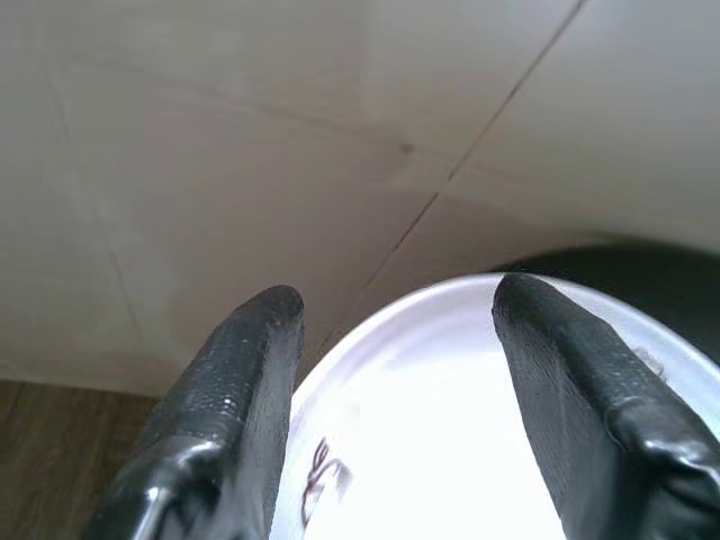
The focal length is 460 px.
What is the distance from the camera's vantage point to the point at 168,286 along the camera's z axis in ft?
1.122

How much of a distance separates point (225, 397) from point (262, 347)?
0.012 m

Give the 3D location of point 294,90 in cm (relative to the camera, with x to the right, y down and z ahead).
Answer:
(-2.6, -6.7, 17.8)

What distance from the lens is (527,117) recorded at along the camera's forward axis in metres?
0.184

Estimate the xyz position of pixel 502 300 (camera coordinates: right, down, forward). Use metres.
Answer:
(0.031, 0.009, 0.101)

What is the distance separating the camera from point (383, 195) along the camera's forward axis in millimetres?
231

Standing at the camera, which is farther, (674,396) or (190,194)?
(190,194)

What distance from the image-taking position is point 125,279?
0.339m

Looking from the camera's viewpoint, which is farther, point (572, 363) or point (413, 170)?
point (413, 170)

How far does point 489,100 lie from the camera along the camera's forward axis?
17.8cm

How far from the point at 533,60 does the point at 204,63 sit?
4.75 inches

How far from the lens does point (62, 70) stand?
177 mm

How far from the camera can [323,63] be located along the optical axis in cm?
16.7

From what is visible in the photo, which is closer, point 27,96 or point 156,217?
point 27,96

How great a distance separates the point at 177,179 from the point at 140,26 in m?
0.083

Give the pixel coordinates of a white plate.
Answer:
[449, 440]

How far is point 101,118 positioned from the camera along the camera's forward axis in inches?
7.76

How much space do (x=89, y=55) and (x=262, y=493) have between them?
0.175 meters
